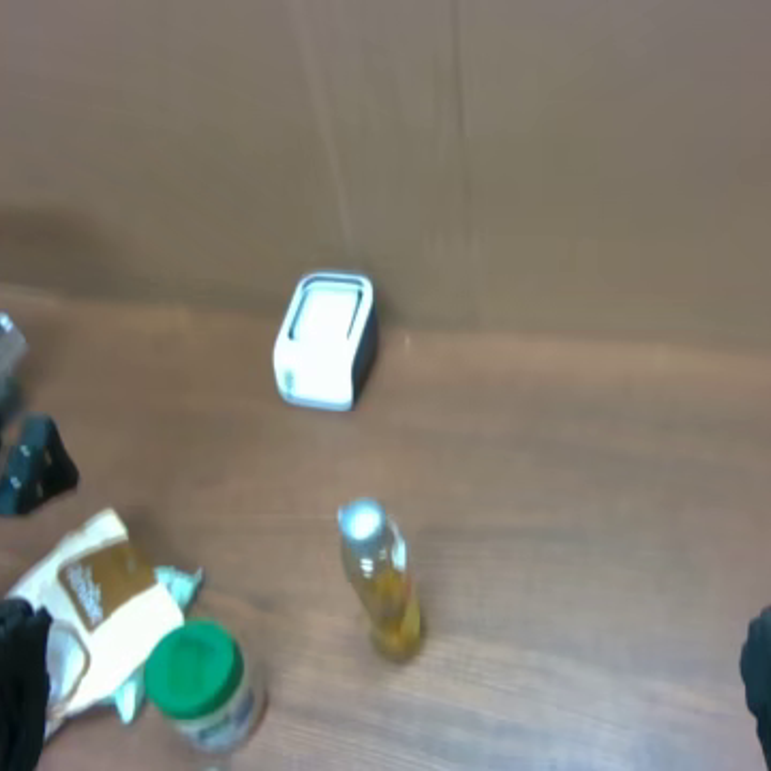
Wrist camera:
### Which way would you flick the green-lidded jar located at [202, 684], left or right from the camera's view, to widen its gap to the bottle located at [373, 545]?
left

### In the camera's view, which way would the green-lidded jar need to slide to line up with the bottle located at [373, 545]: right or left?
right

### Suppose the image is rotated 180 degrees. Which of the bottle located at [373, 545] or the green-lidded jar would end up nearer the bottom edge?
the bottle

